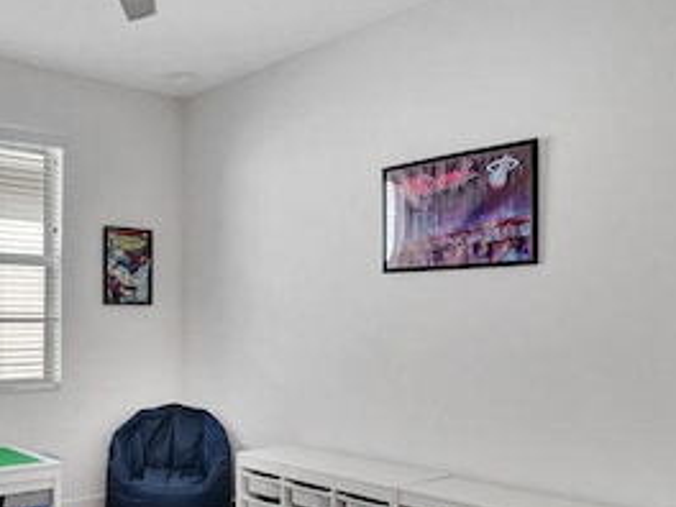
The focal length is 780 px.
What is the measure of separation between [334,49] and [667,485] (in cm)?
268

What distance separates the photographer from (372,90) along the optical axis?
4265 mm

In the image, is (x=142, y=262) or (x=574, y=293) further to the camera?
(x=142, y=262)

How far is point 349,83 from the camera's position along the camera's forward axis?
14.4 feet

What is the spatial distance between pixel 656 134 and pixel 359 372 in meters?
1.75

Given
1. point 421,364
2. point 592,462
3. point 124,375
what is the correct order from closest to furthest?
point 592,462 → point 421,364 → point 124,375

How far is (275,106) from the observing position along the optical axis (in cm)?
478

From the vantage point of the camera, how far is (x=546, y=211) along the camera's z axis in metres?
3.59

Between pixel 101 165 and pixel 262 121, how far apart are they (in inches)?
41.6

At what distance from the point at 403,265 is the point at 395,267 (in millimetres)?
49

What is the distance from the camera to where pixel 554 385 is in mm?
3493

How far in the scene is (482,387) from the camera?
12.2 ft

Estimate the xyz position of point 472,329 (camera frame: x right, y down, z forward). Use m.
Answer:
(0.58, 0.36, 3.79)

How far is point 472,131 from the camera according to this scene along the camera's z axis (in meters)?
3.85

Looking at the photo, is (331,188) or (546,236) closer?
(546,236)

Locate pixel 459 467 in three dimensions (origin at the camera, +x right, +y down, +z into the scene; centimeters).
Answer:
(54, 100, 376)

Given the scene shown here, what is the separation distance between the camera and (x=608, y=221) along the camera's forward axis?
341 centimetres

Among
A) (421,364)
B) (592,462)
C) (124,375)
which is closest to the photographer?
(592,462)

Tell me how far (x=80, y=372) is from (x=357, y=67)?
240 centimetres

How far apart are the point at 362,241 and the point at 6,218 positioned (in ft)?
6.82

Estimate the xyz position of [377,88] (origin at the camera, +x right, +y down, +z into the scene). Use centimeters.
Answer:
(16, -83, 424)

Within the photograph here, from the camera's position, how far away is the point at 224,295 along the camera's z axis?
16.5ft

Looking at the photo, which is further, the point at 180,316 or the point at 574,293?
the point at 180,316
